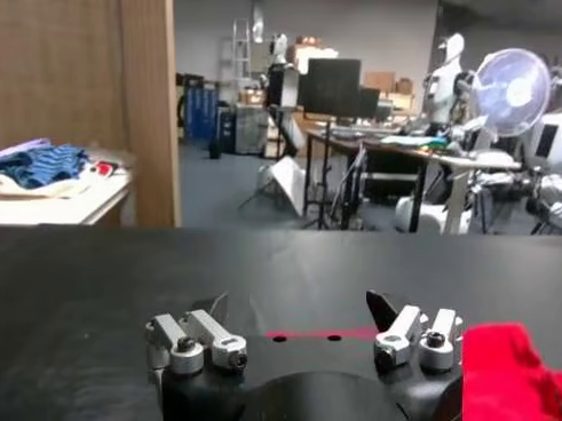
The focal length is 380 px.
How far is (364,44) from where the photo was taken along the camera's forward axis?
6.46 meters

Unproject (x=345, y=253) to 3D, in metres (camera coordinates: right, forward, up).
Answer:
(0.097, 0.567, -0.065)

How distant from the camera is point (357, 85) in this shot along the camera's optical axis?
2.16 metres

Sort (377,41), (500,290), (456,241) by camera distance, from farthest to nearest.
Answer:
(377,41), (456,241), (500,290)

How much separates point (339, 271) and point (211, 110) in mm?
7103

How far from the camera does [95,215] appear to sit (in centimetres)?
78.5

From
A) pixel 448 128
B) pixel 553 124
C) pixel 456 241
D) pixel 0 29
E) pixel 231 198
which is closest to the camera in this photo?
pixel 456 241

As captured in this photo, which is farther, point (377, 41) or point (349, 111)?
point (377, 41)

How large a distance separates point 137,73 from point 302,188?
2.43 meters

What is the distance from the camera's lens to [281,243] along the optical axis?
23.24 inches

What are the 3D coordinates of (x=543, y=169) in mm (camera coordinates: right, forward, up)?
(1142, 1612, 176)

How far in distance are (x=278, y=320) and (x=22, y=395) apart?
0.22 m

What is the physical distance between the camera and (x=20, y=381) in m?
0.29

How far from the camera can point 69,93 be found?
1265 millimetres

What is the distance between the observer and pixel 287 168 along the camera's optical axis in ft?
11.36

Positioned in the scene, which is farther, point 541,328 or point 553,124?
point 553,124

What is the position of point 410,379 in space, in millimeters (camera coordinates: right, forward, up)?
(52, 149, -68)

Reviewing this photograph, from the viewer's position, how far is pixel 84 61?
49.45 inches

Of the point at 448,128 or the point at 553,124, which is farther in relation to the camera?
the point at 448,128

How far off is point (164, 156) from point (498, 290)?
851 mm

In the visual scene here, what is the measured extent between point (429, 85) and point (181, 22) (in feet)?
17.77

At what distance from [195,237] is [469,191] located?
1.83 metres

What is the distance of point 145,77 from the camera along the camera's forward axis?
42.89 inches
